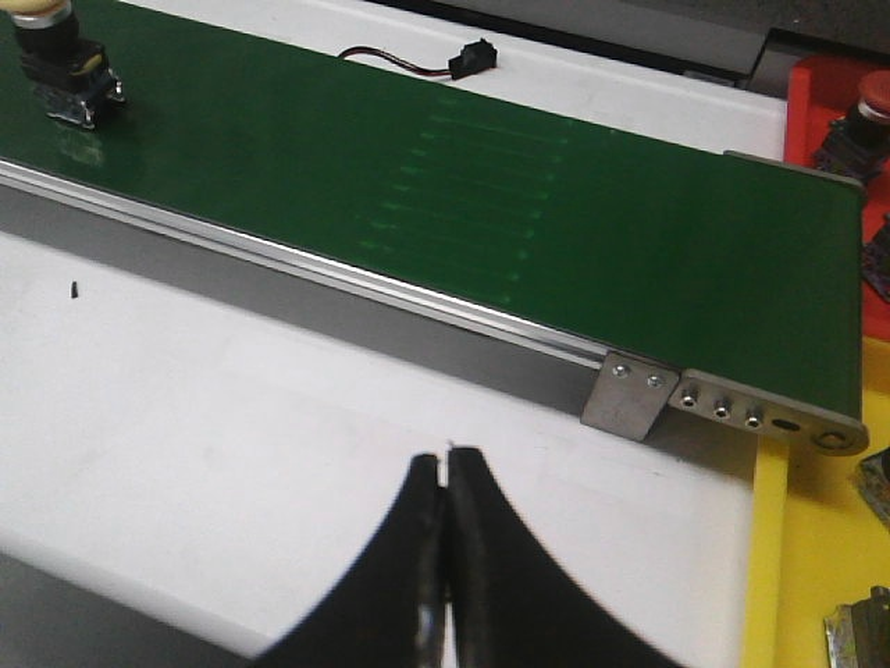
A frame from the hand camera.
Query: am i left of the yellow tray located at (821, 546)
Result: yes
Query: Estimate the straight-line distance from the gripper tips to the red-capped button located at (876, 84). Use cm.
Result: 43.2
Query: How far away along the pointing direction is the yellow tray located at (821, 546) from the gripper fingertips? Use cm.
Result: 17.4
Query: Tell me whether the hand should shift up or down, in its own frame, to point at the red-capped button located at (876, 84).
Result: up
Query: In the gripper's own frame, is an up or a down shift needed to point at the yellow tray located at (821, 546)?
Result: down
